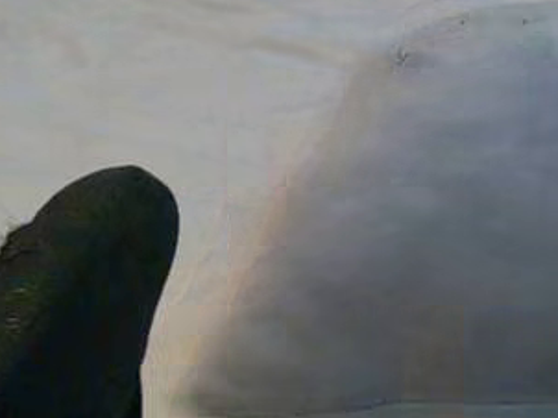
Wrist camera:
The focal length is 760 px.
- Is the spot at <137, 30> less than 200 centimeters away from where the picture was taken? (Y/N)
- Y.
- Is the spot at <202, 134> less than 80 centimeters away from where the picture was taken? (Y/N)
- Y.
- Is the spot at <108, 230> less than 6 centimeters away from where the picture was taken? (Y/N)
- N.
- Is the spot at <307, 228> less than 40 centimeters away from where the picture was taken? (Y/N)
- Y.
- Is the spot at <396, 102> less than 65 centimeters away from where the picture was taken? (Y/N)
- Y.
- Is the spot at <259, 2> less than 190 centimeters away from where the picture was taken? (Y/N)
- Y.
